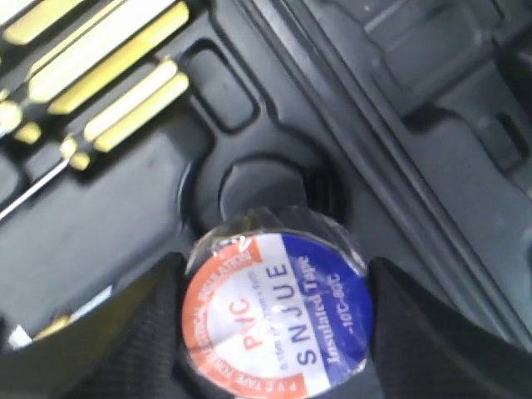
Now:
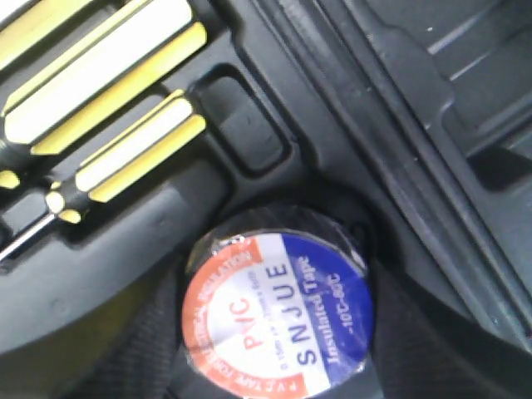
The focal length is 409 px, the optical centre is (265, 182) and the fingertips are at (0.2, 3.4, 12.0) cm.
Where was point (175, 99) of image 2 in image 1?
[164, 62]
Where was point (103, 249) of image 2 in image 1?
[106, 188]
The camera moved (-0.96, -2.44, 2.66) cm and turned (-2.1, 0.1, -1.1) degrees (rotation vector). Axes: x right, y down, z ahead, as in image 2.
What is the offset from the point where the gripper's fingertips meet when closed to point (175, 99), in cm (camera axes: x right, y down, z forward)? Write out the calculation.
In image 1: (164, 62)
Lens distortion: small
Without the rotation = (164, 62) rotated by (2.1, -0.1, 1.1) degrees = (165, 44)
Disparity in y = 44 - 99 = -55 px
Pixels from centre = 44 - 182 = -138 px
Depth = (focal length · move down - pixels from centre · move ahead) / disparity = (409 · (-2.44) - (-138) · 2.66) / (-55) = (-997.96 - (-367.08)) / (-55) = -630.88 / (-55) = 11.5 cm
Right of the camera = (x - centre x) · depth / focal length = (175 - 265) · 11.5 / 409 = -2.5 cm
Down from the camera = (y - centre y) · depth / focal length = (99 - 182) · 11.5 / 409 = -2.3 cm
From the fingertips = (right, down, depth) - fingertips = (-2.5, -2.3, 11.5) - (0.2, 3.4, 12.0) = (-2.7, -5.7, -0.5) cm
Is that point where the fingertips would close? no
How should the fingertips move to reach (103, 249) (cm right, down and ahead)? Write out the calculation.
In image 1: (106, 188)
Lens distortion: small
Without the rotation = (106, 188) rotated by (2.1, -0.1, 1.1) degrees = (105, 170)
Disparity in y = 170 - 249 = -79 px
Pixels from centre = 170 - 182 = -12 px
Depth = (focal length · move down - pixels from centre · move ahead) / disparity = (409 · (-2.44) - (-12) · 2.66) / (-79) = (-997.96 - (-31.92)) / (-79) = -966.04 / (-79) = 12.2 cm
Right of the camera = (x - centre x) · depth / focal length = (103 - 265) · 12.2 / 409 = -4.8 cm
Down from the camera = (y - centre y) · depth / focal length = (249 - 182) · 12.2 / 409 = 2.0 cm
From the fingertips = (right, down, depth) - fingertips = (-4.8, 2.0, 12.2) - (0.2, 3.4, 12.0) = (-5.0, -1.4, 0.2) cm
Is that point where the fingertips would close? maybe
